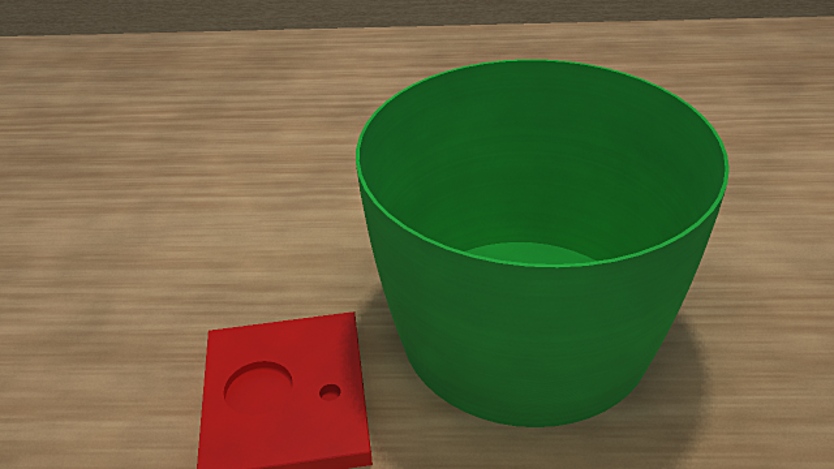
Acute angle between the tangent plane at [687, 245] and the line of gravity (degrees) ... 2
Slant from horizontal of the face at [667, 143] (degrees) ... 86
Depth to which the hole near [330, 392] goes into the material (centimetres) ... 0.5
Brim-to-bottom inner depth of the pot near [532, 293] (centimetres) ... 10.4
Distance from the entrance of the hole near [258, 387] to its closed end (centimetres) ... 0.4
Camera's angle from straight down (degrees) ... 50
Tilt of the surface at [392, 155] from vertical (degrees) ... 4
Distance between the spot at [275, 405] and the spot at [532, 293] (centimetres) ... 14.2
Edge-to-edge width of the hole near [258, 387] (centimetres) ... 3.1
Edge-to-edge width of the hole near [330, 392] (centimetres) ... 1.0
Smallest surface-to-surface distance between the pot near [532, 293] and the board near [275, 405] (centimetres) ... 1.9
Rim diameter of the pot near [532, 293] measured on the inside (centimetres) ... 14.7
